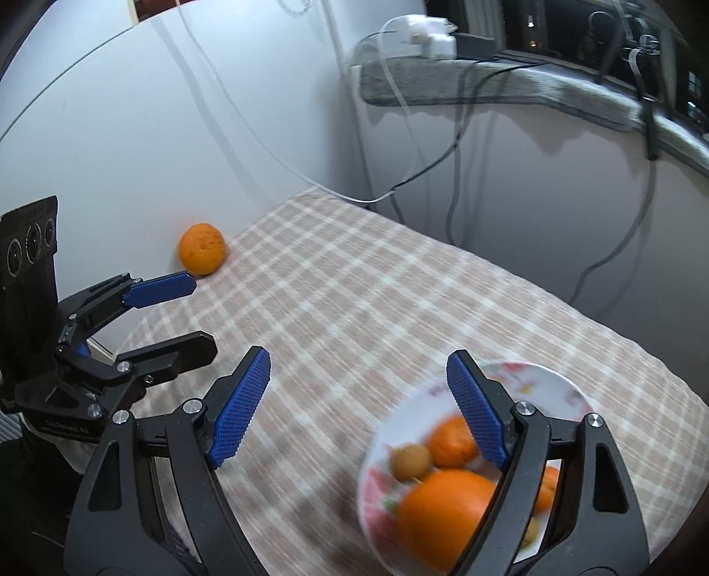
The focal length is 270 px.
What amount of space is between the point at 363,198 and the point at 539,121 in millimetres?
414

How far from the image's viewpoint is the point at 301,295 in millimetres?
298

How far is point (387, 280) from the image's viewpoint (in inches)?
11.26

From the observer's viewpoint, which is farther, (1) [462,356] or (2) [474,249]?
(2) [474,249]

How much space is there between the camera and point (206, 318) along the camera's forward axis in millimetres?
299

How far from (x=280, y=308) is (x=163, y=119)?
0.996ft

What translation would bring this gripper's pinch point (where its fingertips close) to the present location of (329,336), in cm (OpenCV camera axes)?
(-2.7, 1.8, 12.7)

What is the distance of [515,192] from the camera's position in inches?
13.22

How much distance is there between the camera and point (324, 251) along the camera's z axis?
33.7cm

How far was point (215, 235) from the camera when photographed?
351 millimetres

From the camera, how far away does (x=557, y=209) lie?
0.969ft

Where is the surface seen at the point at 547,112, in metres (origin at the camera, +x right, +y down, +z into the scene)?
(0.230, -0.202, 0.220)

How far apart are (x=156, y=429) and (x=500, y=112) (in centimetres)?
42.2

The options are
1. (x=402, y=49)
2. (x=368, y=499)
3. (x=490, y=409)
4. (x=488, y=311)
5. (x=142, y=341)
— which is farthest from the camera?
(x=402, y=49)

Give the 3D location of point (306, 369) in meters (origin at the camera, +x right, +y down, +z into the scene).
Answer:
(-0.045, 0.082, 0.237)

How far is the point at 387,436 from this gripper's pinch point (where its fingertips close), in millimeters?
75

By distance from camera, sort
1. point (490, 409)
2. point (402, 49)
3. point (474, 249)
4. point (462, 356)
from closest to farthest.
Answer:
point (490, 409) → point (462, 356) → point (402, 49) → point (474, 249)

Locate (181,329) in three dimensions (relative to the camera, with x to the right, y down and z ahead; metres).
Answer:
(-0.225, 0.064, 0.295)

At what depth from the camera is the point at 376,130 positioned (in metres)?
0.46

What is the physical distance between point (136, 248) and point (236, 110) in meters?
0.25

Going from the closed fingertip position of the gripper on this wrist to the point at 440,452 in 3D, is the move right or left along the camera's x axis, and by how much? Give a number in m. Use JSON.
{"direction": "right", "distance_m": 0.051}

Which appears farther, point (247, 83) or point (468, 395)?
point (247, 83)

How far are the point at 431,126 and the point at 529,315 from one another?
0.31 metres

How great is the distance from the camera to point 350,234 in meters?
0.35

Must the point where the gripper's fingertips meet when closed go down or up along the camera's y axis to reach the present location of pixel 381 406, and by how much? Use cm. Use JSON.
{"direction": "down", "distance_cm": 6.5}

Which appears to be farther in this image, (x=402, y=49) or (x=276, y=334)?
(x=402, y=49)

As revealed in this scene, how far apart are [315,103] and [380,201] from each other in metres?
0.26
